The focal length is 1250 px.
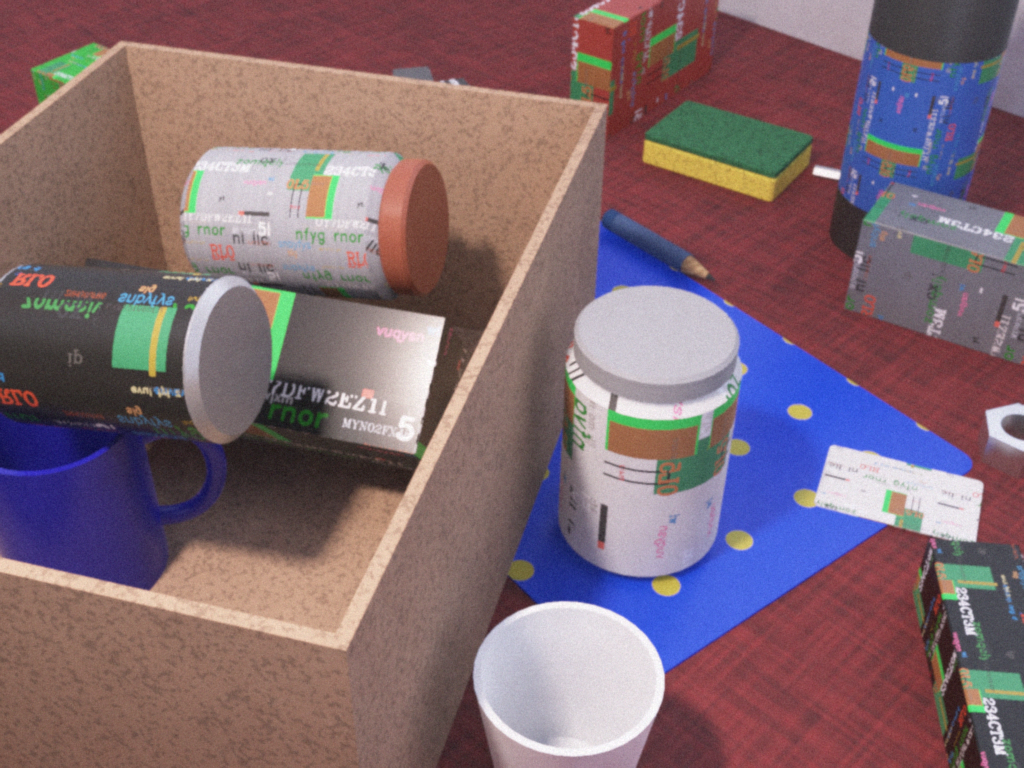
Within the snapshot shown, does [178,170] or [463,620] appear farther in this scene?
[178,170]

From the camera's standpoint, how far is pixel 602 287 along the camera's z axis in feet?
2.804

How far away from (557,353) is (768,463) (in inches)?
5.63

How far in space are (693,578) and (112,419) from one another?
0.983ft

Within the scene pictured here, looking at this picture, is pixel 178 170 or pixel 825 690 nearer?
pixel 825 690

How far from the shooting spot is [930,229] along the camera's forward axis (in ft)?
2.586

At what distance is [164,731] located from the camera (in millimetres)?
450

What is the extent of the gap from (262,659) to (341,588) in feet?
0.747

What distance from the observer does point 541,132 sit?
2.327ft

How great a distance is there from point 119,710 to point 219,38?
2.838 ft

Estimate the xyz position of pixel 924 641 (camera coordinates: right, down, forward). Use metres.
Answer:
(0.203, 0.127, 0.613)

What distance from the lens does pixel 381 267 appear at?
0.644 m

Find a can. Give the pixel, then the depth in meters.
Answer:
(133, 351), 0.520 meters

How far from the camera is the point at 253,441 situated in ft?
2.366

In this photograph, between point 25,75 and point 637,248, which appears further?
point 25,75

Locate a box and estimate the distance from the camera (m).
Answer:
(640, 54), 1.016 m

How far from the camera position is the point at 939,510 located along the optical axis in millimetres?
686

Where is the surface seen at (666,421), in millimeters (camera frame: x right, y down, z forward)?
(71, 17, 573)

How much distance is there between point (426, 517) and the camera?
46.1 centimetres
